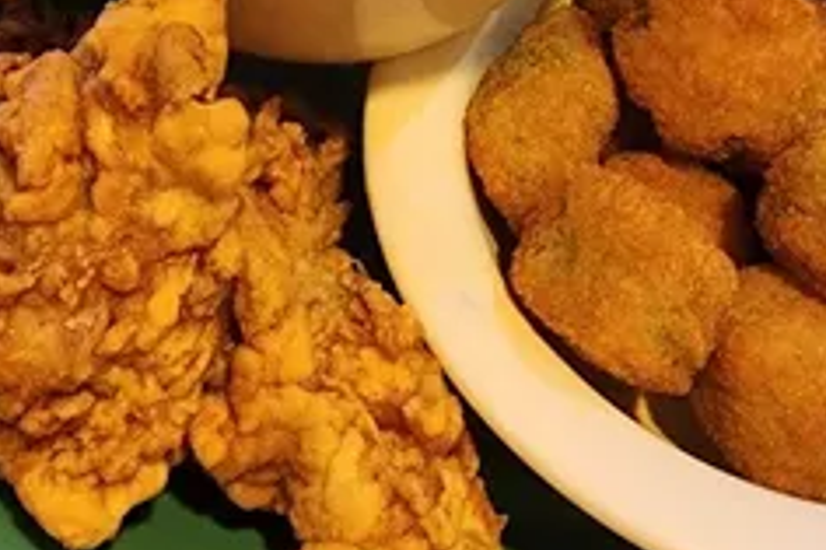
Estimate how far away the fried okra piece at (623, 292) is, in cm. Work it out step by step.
Endpoints: (533, 220), (705, 366)
True span ≈ 3.1 cm
Apparent span = √((705 - 533)² + (366 - 220)²) = 226 px
Focal length ≈ 1760 px
Depth = focal length × true span / apparent span = 1760 × 3.1 / 226 = 24.1 cm
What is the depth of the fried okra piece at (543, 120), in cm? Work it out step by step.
Endpoints: (472, 174), (606, 56)
True span ≈ 2.6 cm
Apparent span = √((606 - 472)² + (174 - 56)²) = 179 px
Depth = focal length × true span / apparent span = 1760 × 2.6 / 179 = 25.6 cm
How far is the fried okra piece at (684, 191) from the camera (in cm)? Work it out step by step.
Endpoints: (612, 156), (750, 259)
True span ≈ 2.6 cm
Apparent span = √((750 - 612)² + (259 - 156)²) = 172 px
Depth = focal length × true span / apparent span = 1760 × 2.6 / 172 = 26.6 cm
